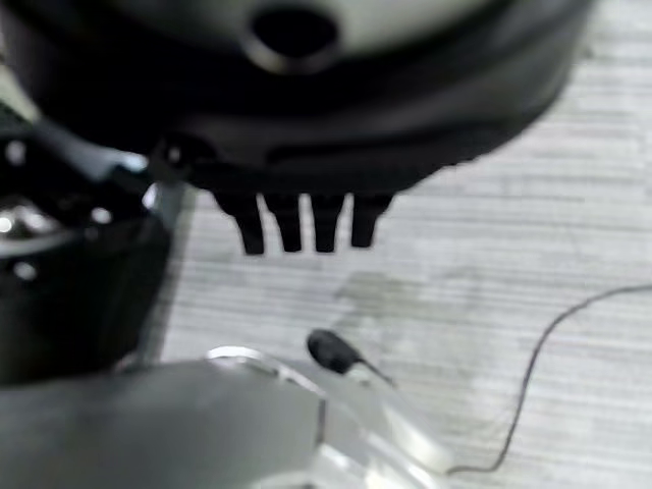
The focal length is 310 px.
**Question:** What depth would a depth sensor at the camera report for pixel x=550, y=257? In cm, please. A rough figure will do.
**Answer:** 52 cm

**Question:** What depth would a depth sensor at the camera report for pixel x=35, y=434? In cm, please. A rough figure will do.
**Answer:** 7 cm

**Question:** What depth would a depth sensor at the camera report for pixel x=13, y=437? In cm, please. A rough figure will do.
**Answer:** 6 cm

**Question:** What depth would a depth sensor at the camera report for pixel x=469, y=370? In cm, please. A rough figure will do.
**Answer:** 51 cm

**Question:** What depth would a depth sensor at the camera report for pixel x=301, y=306? In cm, please. A rough figure will do.
**Answer:** 58 cm

**Question:** What depth would a depth sensor at the camera report for pixel x=138, y=416? In cm, please. A rough figure will do.
**Answer:** 8 cm

**Question:** So how far away from us is pixel x=503, y=204 in this picture? In cm, please. A rough figure will do.
**Answer:** 55 cm

